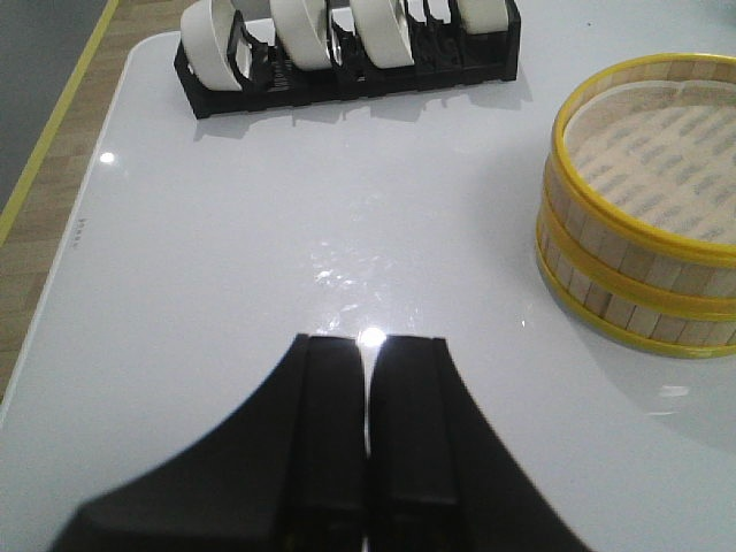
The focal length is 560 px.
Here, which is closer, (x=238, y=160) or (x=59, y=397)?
(x=59, y=397)

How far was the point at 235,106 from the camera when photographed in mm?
703

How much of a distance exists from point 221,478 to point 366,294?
0.447 metres

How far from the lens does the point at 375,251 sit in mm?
547

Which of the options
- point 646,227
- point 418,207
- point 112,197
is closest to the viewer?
point 646,227

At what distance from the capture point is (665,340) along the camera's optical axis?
0.431 metres

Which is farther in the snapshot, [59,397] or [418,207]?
[418,207]

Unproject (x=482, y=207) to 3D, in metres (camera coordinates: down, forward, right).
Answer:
(-0.043, 0.566, 0.114)

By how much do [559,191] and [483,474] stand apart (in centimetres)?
38.4

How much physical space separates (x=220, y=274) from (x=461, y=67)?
372 mm

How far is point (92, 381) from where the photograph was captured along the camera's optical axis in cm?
49.4

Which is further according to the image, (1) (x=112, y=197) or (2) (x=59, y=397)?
(1) (x=112, y=197)

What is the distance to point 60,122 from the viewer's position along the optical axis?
6.893 ft

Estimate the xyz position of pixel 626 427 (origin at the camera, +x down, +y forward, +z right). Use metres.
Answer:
(0.129, 0.415, 0.188)

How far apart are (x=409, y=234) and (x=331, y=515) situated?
48.9 cm

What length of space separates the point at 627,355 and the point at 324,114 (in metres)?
0.431

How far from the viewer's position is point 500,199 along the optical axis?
1.867ft

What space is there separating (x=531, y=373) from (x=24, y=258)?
1676mm

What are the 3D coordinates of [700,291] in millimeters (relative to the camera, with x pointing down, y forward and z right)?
(28, 381, 222)

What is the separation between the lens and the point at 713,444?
40.0 centimetres

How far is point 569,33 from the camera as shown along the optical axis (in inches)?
28.73

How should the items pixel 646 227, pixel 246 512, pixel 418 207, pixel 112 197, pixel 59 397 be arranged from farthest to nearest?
pixel 112 197 → pixel 418 207 → pixel 59 397 → pixel 646 227 → pixel 246 512

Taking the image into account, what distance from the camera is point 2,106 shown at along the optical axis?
1.910 meters
